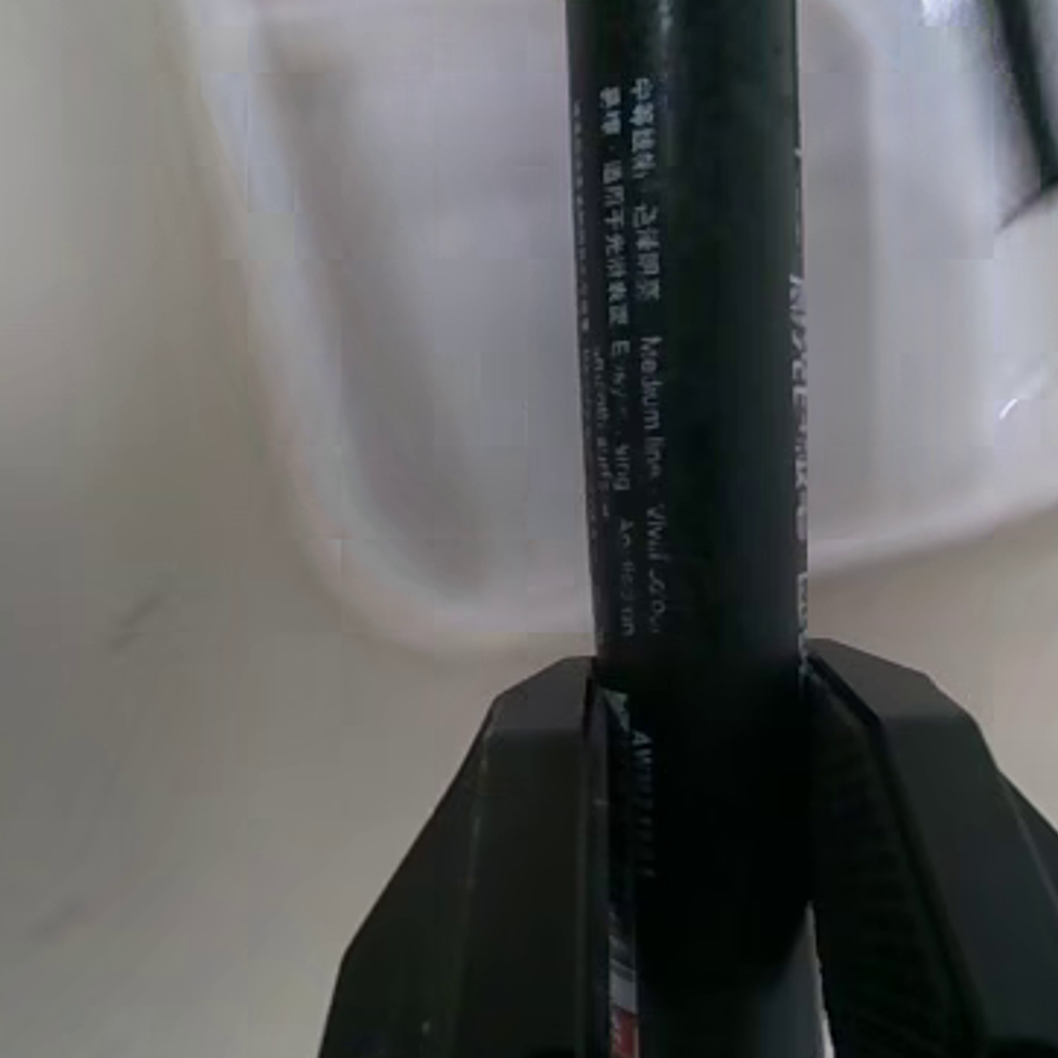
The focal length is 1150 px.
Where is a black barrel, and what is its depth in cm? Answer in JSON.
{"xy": [683, 16], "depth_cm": 8.1}
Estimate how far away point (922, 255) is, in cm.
13.6
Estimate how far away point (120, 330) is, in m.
0.123
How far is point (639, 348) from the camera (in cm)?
8.5
